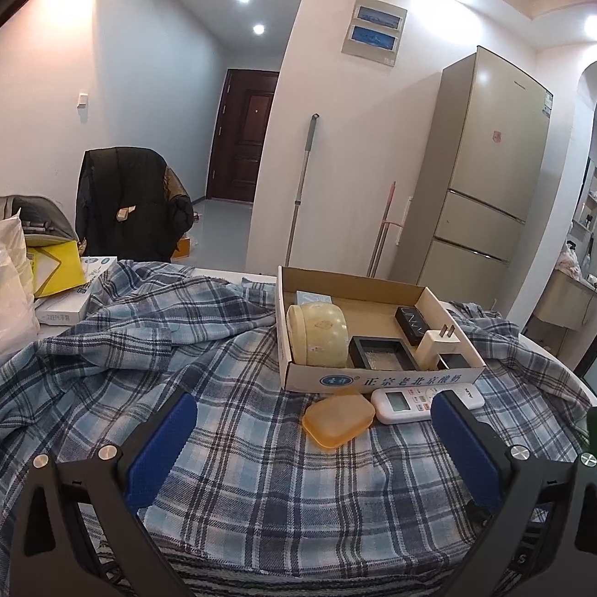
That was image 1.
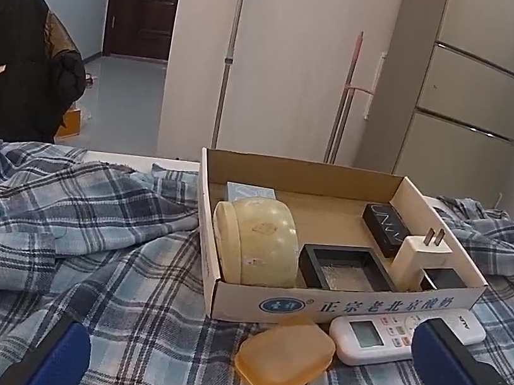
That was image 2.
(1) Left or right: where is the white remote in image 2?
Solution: right
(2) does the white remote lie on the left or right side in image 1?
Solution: right
